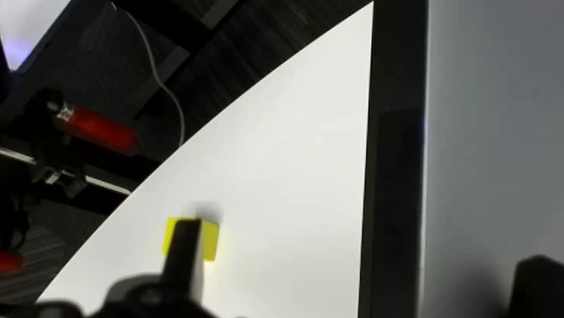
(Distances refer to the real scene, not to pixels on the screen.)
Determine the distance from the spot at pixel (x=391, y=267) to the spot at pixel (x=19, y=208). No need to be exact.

around 545 millimeters

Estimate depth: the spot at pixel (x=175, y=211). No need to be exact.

around 475 millimeters

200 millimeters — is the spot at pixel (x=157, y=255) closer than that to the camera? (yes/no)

no

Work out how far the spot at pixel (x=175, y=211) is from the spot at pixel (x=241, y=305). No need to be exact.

around 111 millimeters

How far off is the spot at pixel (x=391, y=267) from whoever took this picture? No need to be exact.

around 340 millimeters

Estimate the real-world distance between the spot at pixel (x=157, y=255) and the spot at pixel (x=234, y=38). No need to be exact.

around 1207 millimeters

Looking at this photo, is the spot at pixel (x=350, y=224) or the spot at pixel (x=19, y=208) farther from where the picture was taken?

the spot at pixel (x=19, y=208)

